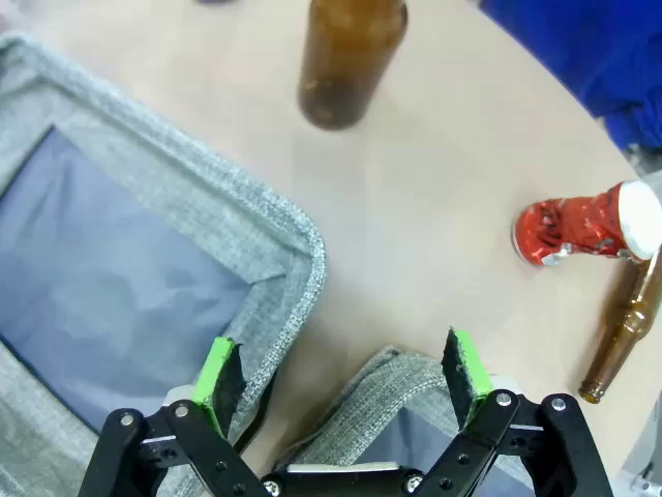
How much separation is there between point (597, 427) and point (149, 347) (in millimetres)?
415

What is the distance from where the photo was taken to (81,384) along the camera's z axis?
22.3 cm

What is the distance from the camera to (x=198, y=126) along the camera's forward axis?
26.1cm

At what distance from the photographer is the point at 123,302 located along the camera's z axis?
0.773 feet

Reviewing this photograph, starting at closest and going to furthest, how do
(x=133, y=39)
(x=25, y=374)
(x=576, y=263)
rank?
(x=25, y=374), (x=133, y=39), (x=576, y=263)

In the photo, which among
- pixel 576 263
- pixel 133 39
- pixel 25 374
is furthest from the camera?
pixel 576 263

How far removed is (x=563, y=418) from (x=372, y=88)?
0.692 ft

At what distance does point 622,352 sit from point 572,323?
58 mm

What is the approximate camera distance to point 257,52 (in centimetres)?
27.3

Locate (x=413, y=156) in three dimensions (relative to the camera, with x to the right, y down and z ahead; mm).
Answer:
(63, -77, 283)

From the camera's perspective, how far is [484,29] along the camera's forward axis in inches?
12.21

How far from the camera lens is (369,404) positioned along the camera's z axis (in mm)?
195

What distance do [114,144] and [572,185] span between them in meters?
0.391

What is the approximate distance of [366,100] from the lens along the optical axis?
9.55 inches

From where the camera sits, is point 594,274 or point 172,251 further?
point 594,274

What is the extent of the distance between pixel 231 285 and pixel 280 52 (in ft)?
0.622

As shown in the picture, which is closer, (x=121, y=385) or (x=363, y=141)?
(x=121, y=385)

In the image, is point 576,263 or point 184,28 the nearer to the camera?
point 184,28

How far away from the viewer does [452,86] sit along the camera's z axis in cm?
29.6

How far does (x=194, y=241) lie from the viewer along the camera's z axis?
0.802 feet

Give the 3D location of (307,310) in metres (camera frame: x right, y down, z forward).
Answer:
(-0.010, 0.023, 0.164)

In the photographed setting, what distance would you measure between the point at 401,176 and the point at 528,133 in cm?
14.0

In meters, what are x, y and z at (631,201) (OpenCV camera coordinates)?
(0.180, -0.033, 0.175)
